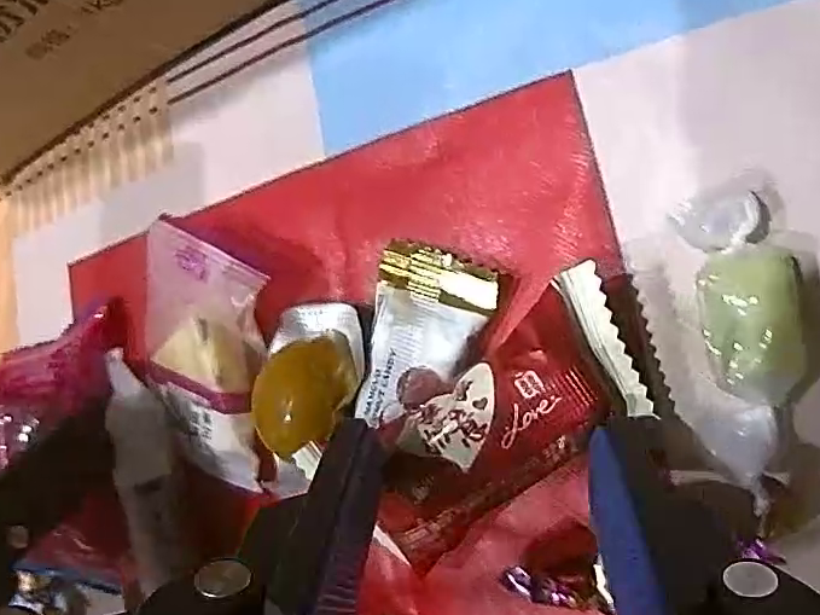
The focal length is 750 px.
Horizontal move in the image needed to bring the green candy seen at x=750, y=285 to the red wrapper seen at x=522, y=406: left.
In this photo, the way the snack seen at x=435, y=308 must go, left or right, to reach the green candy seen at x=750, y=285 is right.
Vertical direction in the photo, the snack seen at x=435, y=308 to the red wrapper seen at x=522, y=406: down.
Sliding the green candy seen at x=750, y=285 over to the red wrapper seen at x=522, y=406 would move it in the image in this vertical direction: down.
